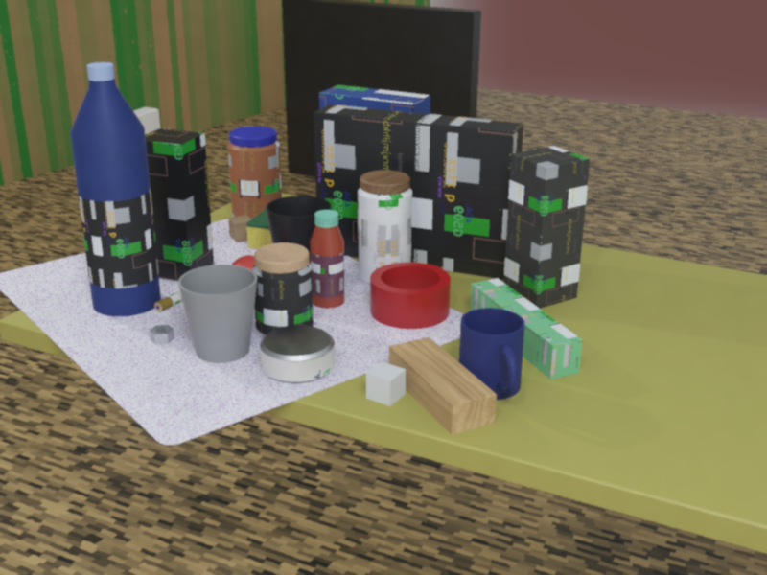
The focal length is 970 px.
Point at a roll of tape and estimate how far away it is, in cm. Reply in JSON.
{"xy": [409, 302], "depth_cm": 119.7}
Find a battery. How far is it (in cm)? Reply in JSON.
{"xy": [168, 302], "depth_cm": 125.5}
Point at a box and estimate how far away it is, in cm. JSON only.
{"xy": [540, 330], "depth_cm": 111.4}
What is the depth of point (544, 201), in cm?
120.5
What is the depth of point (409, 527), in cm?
201.0
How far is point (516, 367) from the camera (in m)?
1.005
